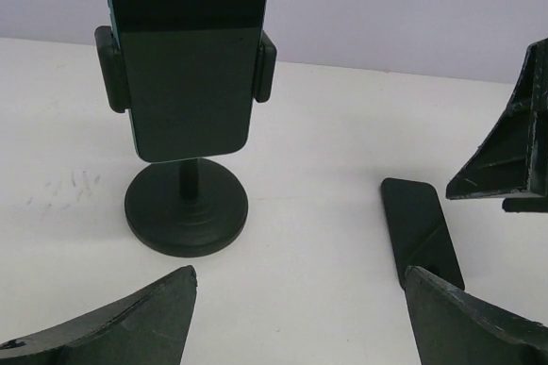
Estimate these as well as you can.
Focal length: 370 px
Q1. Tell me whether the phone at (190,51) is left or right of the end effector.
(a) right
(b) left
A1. b

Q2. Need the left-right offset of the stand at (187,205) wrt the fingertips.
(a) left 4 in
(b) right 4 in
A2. a

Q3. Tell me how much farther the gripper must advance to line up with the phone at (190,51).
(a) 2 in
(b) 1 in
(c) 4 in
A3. c

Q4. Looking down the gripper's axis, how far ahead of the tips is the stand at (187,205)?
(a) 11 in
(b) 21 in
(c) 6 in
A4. c

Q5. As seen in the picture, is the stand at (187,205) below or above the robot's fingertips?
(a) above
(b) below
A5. a

